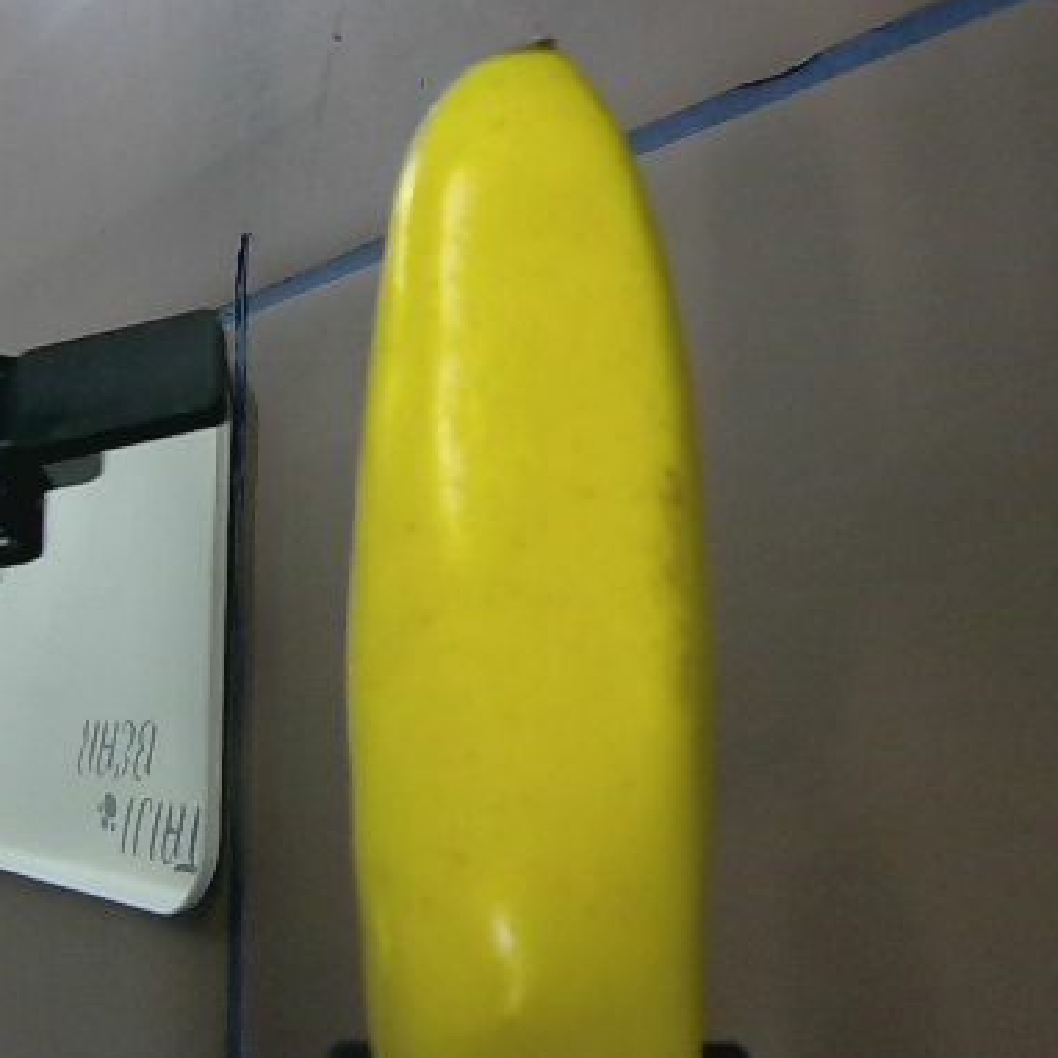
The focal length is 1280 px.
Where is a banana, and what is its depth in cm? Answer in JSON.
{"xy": [530, 638], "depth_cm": 12.3}
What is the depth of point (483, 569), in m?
0.126
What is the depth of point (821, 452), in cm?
37.6
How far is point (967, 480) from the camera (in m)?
0.342
